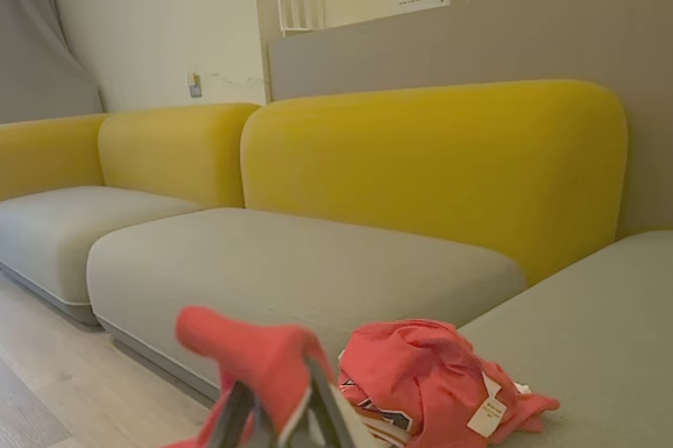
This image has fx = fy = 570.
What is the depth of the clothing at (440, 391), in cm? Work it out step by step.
Real size ≈ 11.8 cm
Edge pixels: (400, 447), (472, 347)
Size in the image = √((472 - 400)² + (447 - 347)²) = 123 px
Depth = focal length · real size / size in the image = 570 · 11.8 / 123 = 54.7 cm
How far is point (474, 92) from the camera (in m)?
1.308
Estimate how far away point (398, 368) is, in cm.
52.7
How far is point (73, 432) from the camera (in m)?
1.319
